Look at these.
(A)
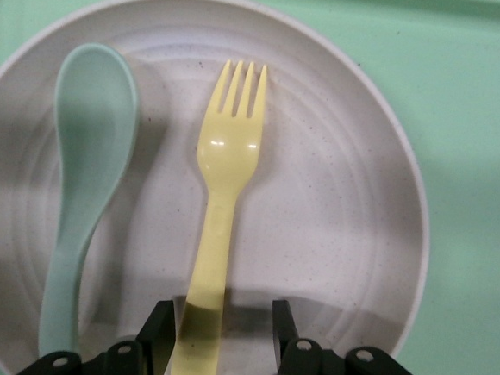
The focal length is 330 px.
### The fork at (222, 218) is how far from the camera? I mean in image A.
From the look of it, the fork at (222, 218) is 14.4cm from the camera.

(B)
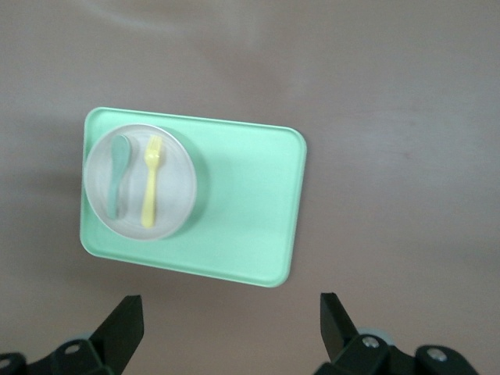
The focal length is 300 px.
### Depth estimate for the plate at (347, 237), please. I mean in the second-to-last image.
The picture puts the plate at (347, 237) at a depth of 15.4cm.

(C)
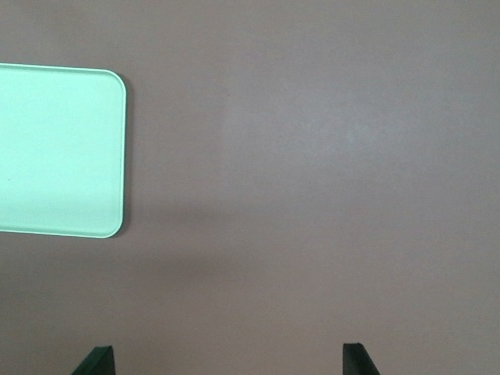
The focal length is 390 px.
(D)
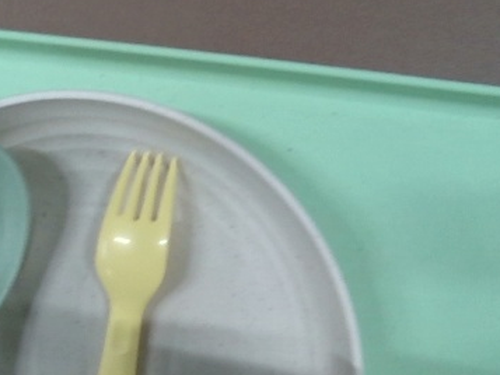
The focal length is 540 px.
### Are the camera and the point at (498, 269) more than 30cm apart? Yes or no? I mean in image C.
Yes.

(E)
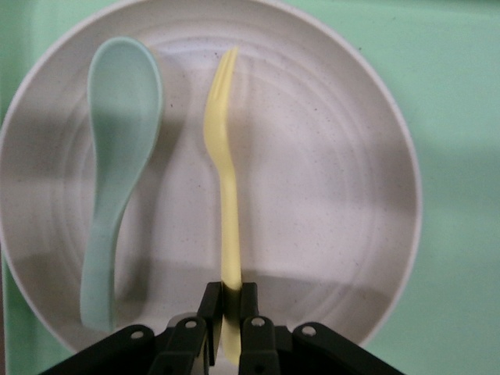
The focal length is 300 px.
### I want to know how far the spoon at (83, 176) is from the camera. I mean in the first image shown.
The spoon at (83, 176) lies at roughly 13.3cm from the camera.

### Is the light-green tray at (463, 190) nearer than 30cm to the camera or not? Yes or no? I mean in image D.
Yes.

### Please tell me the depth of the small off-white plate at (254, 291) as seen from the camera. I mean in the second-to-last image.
From the lens, the small off-white plate at (254, 291) is about 20.3cm away.

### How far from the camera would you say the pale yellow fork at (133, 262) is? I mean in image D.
From the look of it, the pale yellow fork at (133, 262) is 19.1cm from the camera.

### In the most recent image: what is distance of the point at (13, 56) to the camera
The depth of the point at (13, 56) is 15.1cm.

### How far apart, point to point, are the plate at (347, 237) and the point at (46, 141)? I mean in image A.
The distance separating the plate at (347, 237) and the point at (46, 141) is roughly 14.0cm.

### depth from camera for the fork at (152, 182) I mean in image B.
The camera sees the fork at (152, 182) at a depth of 51.5cm.

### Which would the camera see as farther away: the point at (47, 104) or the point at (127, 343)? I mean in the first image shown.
Between the point at (127, 343) and the point at (47, 104), the one that lies farther from the camera is the point at (47, 104).

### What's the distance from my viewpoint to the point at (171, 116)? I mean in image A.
The point at (171, 116) is at a depth of 15.0cm.

